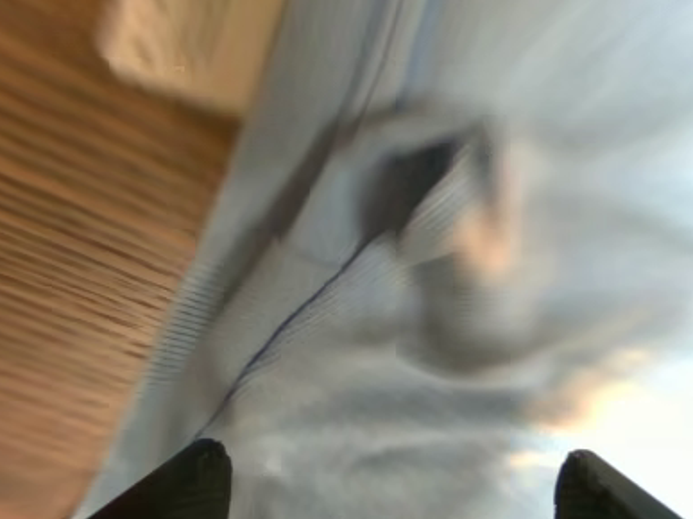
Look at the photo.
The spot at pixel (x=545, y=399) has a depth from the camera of 4.7in.
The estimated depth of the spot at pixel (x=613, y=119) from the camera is 3.8in.
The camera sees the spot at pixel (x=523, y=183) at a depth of 4.0in.
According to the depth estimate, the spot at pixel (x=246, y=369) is 4.5in from the camera.
